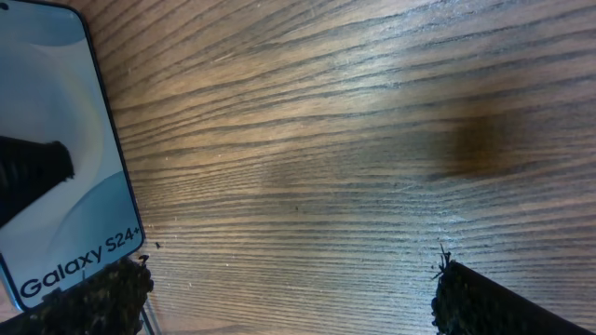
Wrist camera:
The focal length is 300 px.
* **remaining TCP advance to the phone at pixel x=71, y=229:** 7.1 cm
* **the phone at pixel x=71, y=229 left or right of hand:** left
